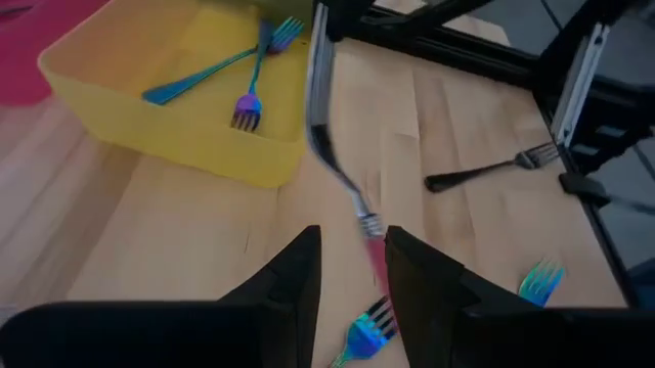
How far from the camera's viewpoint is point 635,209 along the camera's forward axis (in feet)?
5.89

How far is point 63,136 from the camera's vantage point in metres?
0.26

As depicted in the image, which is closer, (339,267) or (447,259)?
(447,259)

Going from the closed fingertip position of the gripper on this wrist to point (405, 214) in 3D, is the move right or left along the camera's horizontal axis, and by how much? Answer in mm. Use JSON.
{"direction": "right", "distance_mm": 59}

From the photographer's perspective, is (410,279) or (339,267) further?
(339,267)

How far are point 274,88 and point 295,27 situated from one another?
0.330 feet

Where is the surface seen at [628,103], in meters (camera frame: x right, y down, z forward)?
(0.471, -0.131, 0.516)

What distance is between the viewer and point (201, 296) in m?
0.22

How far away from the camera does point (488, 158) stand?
37.2cm

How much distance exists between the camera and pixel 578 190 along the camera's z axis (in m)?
0.37

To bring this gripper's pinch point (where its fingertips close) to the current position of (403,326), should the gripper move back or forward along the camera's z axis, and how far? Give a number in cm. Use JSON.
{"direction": "back", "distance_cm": 2.2}

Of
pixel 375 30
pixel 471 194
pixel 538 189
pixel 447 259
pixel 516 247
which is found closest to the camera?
pixel 447 259

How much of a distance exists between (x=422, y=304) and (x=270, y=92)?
30.8cm

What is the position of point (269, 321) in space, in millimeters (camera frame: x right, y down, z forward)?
(-7, 16, 40)

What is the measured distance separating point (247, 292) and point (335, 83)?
0.35 meters

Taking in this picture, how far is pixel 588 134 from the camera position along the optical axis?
533 mm

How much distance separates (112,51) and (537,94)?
522 mm

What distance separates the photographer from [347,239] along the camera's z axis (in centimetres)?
27.1

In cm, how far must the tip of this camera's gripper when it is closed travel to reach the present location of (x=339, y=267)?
15.2

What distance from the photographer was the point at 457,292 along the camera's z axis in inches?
2.54

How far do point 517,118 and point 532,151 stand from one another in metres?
0.07

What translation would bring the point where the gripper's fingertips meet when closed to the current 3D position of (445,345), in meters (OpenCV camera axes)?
(0.013, 0.012, -0.044)

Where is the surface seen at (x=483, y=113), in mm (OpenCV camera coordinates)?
(197, -94, 421)

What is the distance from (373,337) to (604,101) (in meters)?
0.53

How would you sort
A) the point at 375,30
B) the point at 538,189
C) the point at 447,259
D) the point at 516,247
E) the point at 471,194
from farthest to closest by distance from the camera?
the point at 375,30 > the point at 538,189 > the point at 471,194 > the point at 516,247 > the point at 447,259

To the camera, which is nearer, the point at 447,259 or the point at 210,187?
the point at 447,259

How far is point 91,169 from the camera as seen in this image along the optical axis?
25.1cm
